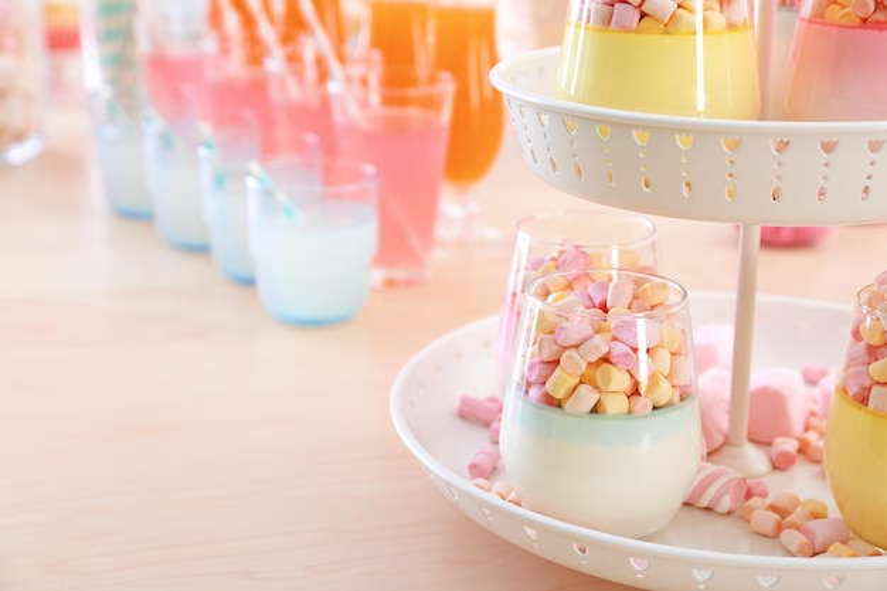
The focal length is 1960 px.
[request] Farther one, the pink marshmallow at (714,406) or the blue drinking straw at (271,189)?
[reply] The blue drinking straw
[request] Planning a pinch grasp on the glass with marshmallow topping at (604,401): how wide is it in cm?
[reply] 7.4cm
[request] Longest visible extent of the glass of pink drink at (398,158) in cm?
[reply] 11.8cm
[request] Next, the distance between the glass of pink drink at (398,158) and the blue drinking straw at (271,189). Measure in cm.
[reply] 8.4cm
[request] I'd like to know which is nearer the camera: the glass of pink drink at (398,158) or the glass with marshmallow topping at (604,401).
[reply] The glass with marshmallow topping
